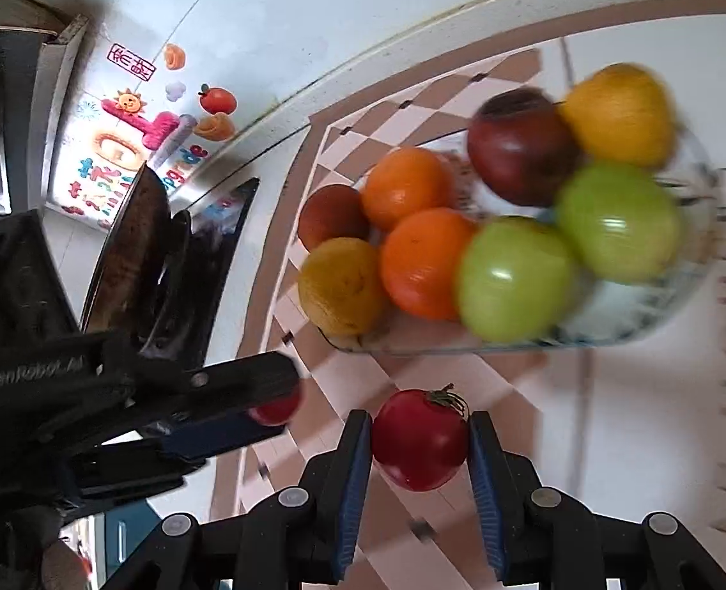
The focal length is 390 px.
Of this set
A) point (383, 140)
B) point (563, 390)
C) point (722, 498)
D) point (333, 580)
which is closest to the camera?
point (333, 580)

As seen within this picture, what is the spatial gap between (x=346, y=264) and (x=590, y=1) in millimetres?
326

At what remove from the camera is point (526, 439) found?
18.0 centimetres

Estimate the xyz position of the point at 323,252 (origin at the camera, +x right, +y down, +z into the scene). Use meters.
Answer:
(-0.024, -0.026, 0.237)

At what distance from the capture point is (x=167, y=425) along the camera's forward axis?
0.126 metres

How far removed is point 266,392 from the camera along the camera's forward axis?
0.151 m

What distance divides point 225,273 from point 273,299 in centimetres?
14.4

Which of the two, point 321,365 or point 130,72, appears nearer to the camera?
point 321,365

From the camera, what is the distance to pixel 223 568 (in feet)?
0.205

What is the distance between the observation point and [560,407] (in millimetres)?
174

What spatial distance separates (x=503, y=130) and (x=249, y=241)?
1.214 ft

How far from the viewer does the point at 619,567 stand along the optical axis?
5.1cm

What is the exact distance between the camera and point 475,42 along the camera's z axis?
0.328 metres

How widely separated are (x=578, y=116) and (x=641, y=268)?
81 mm

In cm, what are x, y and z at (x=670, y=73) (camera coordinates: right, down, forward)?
(20.8, -16.5, 18.1)

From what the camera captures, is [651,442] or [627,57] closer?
[651,442]

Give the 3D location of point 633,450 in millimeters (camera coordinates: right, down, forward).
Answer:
(124, 71, 140)

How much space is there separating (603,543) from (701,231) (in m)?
0.154

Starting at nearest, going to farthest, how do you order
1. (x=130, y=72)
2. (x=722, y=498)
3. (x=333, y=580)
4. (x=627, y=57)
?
(x=333, y=580)
(x=722, y=498)
(x=627, y=57)
(x=130, y=72)

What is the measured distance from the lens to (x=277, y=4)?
0.331 m

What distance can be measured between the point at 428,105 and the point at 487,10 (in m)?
0.117

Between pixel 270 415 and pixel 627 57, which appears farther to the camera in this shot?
pixel 627 57

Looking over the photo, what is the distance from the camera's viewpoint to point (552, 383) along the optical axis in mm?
181
